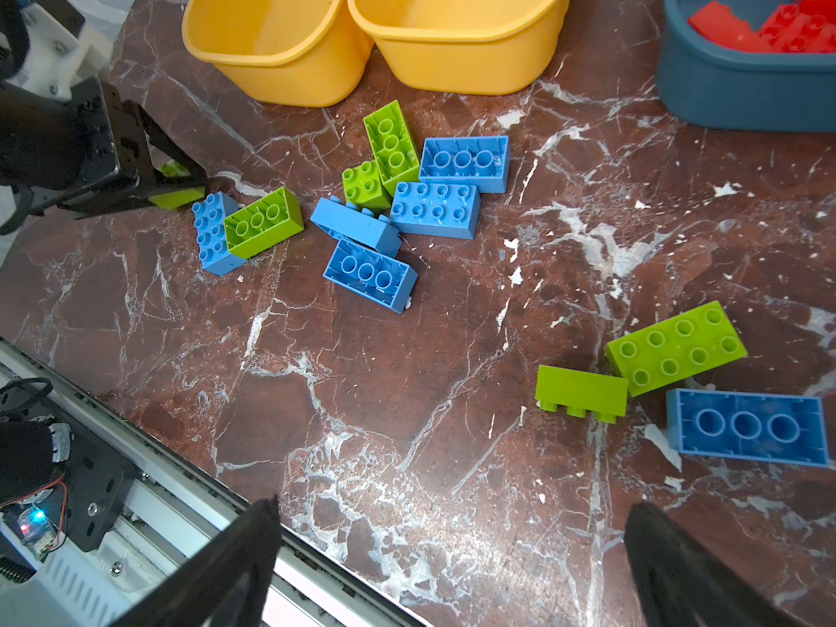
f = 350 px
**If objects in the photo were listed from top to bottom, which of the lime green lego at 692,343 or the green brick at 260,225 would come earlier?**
the green brick

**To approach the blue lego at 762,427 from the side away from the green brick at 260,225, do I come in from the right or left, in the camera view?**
right

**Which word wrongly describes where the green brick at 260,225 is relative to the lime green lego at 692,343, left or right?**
right

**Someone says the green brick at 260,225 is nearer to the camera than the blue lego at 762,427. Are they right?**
no

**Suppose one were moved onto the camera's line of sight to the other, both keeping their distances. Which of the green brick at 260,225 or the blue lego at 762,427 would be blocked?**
the green brick

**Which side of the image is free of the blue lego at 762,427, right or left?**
left

